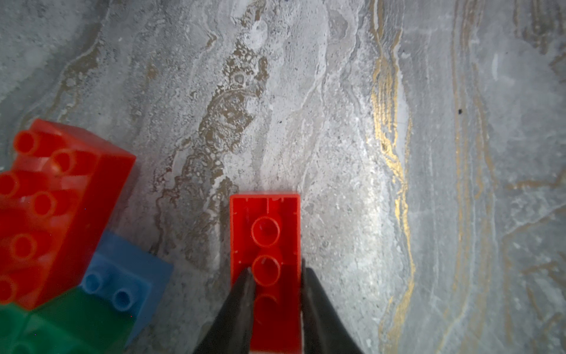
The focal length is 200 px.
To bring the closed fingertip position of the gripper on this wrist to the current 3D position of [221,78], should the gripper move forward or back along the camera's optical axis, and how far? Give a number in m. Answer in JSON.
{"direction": "forward", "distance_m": 0.018}

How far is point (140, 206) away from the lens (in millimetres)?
113

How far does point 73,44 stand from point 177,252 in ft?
0.43

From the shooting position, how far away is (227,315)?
0.07 metres

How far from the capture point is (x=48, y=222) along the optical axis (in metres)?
0.07

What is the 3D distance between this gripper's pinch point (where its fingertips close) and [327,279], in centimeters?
3.1

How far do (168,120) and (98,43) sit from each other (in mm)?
61

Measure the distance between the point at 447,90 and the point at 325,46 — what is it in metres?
0.07

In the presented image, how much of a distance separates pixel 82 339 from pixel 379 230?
0.14m

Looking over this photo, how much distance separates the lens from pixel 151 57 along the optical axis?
4.54 inches

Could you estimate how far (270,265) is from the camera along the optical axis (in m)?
0.09

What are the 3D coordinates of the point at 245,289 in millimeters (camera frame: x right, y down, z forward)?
(-14, 48, 83)

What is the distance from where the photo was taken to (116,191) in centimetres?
9.1

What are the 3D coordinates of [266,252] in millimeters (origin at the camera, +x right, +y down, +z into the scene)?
(-5, 36, 89)

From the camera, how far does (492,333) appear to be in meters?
0.11

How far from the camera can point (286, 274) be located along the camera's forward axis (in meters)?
0.09

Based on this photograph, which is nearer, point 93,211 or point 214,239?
point 93,211

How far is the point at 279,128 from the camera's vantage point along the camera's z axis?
11.2 centimetres

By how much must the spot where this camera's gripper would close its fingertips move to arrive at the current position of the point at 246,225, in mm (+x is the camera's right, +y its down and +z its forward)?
(-16, -24, 1)

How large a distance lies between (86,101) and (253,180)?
0.11 metres

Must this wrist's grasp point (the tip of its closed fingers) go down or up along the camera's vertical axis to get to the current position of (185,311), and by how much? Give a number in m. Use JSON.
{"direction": "down", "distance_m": 0.025}

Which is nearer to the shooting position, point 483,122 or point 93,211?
point 93,211

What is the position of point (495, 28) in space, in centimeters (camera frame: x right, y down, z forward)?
(12.1, -7.2, 10.9)

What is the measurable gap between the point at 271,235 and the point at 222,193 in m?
0.04

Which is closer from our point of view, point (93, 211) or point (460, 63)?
point (93, 211)
